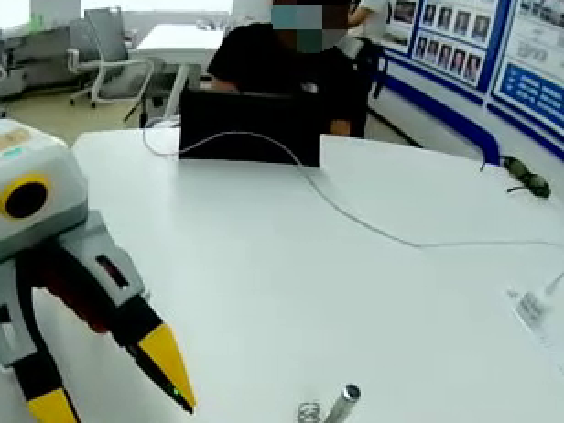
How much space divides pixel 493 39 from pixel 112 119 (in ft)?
9.938

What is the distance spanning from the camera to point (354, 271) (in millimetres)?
412

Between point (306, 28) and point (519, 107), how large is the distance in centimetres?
207.5

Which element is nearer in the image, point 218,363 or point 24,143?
point 24,143

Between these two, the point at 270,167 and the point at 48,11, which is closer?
the point at 270,167

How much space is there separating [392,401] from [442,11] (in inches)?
140.25

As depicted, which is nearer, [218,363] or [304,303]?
[218,363]

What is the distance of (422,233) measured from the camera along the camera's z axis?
517 millimetres

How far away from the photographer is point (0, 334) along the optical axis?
0.156 meters

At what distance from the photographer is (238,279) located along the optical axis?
0.369 metres

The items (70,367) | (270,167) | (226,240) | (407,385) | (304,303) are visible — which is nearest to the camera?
(70,367)

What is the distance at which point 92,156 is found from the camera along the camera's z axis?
0.578 m

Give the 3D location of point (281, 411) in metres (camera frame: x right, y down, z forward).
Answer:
(0.001, 0.143, 0.251)

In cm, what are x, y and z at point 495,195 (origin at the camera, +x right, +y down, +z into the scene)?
(45.5, -6.0, 74.2)

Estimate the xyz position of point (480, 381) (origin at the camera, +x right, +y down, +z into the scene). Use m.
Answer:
(0.194, 0.148, 0.306)

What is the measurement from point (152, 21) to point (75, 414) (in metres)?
4.575

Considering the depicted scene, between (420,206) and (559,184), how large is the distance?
201.4cm

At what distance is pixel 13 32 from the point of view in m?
3.164

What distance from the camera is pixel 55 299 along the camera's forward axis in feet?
0.999

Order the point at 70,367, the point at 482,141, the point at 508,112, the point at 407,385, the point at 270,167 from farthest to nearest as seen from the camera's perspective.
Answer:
the point at 482,141
the point at 508,112
the point at 270,167
the point at 407,385
the point at 70,367

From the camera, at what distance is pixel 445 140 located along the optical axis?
3.051m

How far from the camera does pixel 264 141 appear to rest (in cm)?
61.5

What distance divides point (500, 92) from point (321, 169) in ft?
8.095
